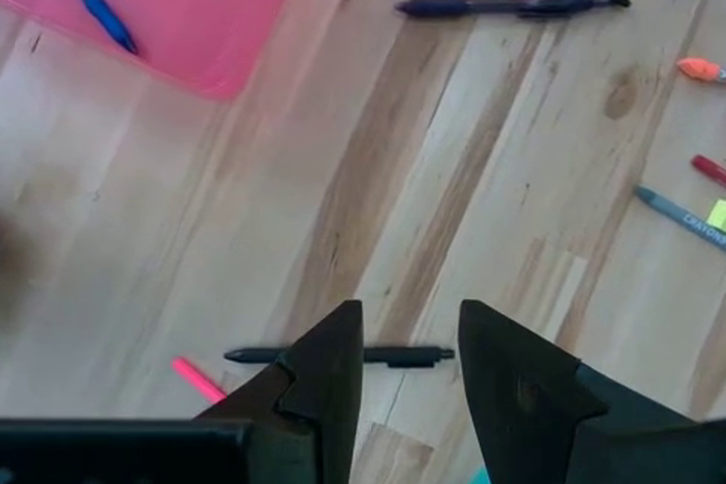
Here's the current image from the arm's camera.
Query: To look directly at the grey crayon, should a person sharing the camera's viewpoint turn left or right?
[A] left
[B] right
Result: B
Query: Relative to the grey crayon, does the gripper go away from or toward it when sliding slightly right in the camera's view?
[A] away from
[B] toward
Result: B
